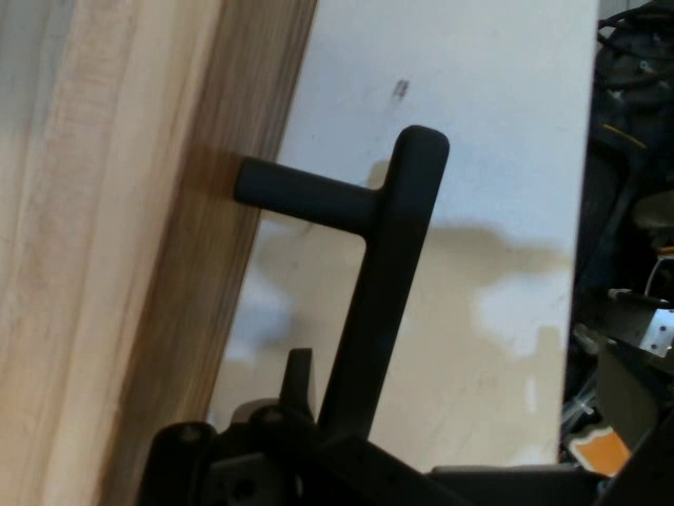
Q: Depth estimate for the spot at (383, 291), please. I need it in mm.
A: It's about 174mm away.
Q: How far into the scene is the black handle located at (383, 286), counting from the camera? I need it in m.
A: Its depth is about 0.174m.
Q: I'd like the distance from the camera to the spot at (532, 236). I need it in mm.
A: 243mm, roughly.
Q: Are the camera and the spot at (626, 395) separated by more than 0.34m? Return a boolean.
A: false
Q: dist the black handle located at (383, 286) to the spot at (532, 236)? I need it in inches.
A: Estimated: 3.7in.
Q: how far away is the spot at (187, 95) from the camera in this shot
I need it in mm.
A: About 129mm from the camera.
